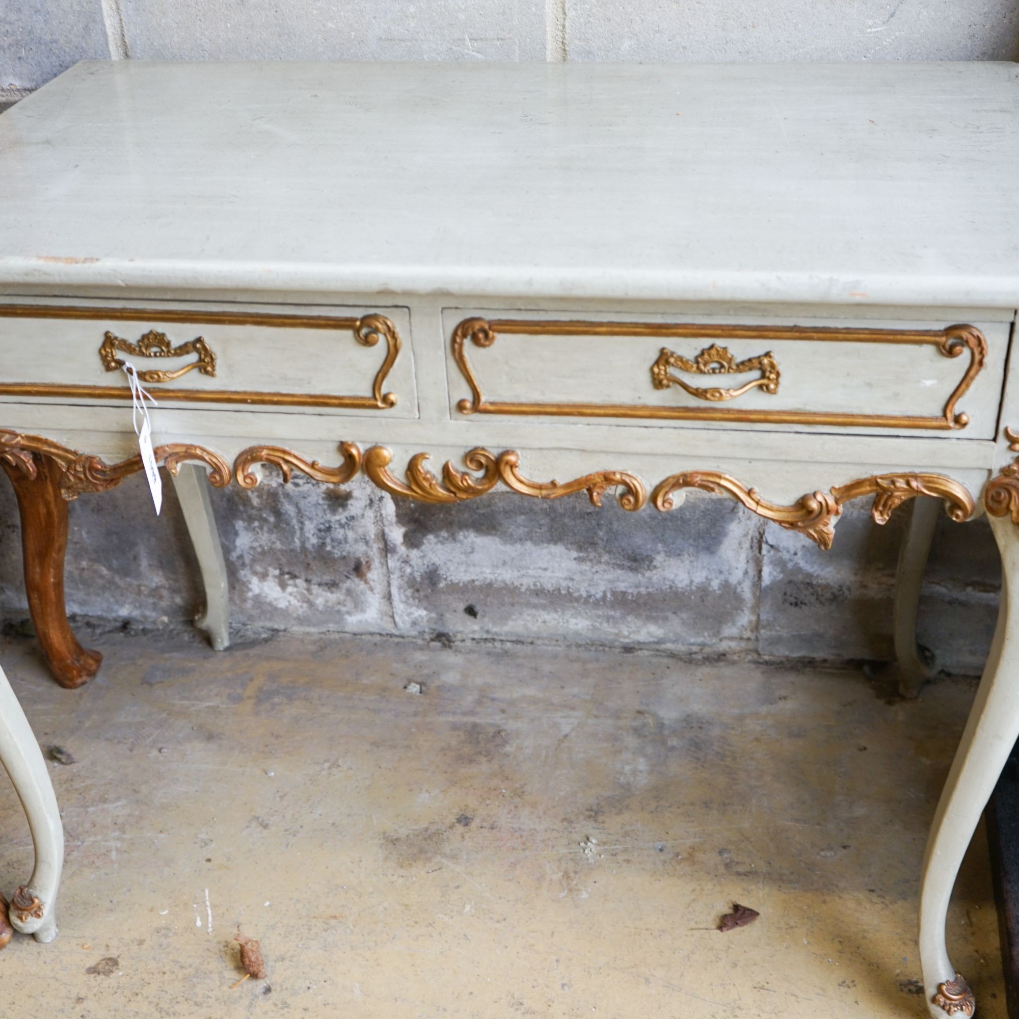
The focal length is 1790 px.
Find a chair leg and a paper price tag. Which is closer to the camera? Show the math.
Chair leg: at (48, 570), depth ≈ 201.4 cm
Paper price tag: at (144, 436), depth ≈ 143.0 cm
Compare the depths: 143.0 < 201.4
Closer: paper price tag
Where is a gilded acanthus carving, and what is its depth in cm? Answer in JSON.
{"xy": [459, 483], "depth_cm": 143.4}
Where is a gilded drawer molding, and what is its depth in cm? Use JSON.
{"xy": [718, 367], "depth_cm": 133.1}
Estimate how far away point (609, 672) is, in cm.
208.2
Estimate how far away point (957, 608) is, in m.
1.998
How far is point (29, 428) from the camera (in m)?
1.461
